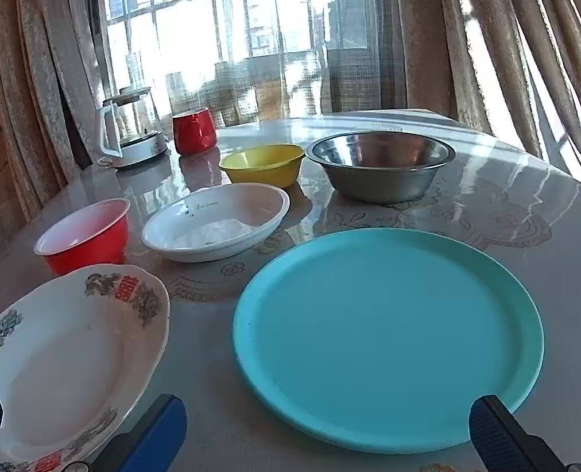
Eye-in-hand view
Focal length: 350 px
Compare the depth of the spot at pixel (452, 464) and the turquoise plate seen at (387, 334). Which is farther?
turquoise plate seen at (387, 334)
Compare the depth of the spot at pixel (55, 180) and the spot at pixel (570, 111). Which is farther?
spot at pixel (55, 180)
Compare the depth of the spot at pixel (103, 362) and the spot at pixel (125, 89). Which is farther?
spot at pixel (125, 89)
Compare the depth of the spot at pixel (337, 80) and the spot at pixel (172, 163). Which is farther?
spot at pixel (337, 80)
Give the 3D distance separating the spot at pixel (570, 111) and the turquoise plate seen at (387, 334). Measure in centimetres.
127.5
